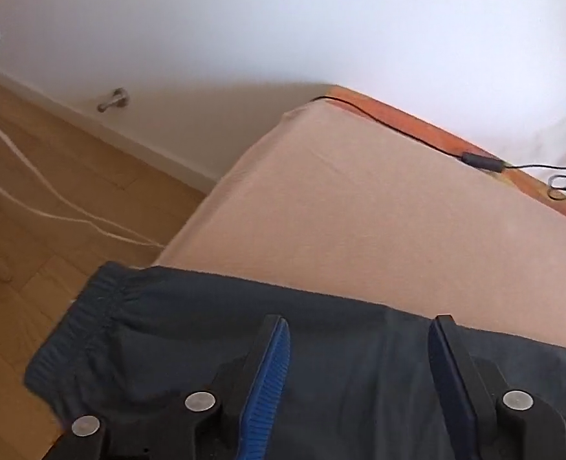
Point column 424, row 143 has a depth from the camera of 55.5 centimeters.
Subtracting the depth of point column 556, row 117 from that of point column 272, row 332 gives -41.4 centimeters.
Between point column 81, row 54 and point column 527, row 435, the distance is 104.1 centimeters.
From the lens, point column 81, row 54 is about 81.2 centimeters away.
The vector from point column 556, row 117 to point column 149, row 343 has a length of 65.2 centimeters.
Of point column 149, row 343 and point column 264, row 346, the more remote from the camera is point column 149, row 343.
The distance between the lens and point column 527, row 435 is 5.4 centimeters.
